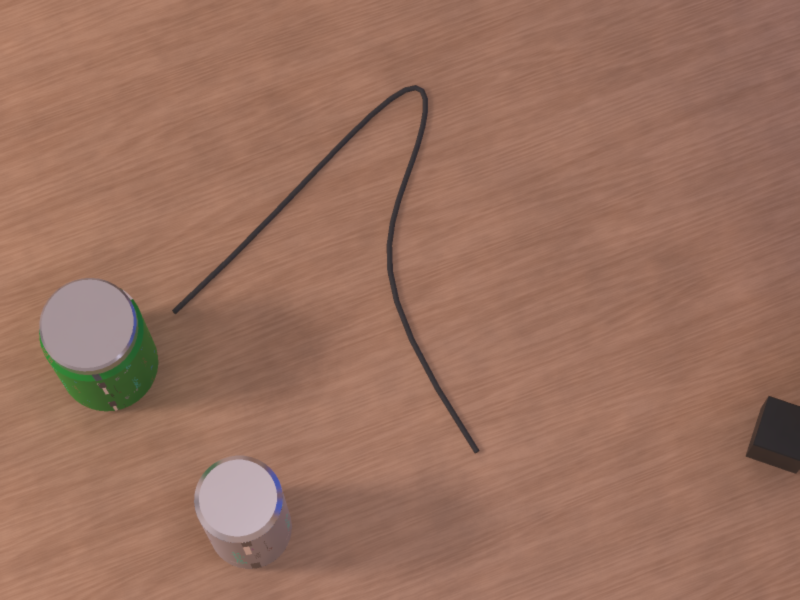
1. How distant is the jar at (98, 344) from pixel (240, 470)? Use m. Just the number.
0.15
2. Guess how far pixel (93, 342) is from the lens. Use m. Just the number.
1.60
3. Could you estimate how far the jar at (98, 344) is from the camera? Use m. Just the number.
1.60
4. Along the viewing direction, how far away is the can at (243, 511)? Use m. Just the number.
1.56
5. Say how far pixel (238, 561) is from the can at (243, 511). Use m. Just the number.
0.09
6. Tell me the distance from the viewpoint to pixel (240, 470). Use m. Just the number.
1.57
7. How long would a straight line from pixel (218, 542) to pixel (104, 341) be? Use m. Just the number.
0.18
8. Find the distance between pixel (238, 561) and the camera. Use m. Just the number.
1.64
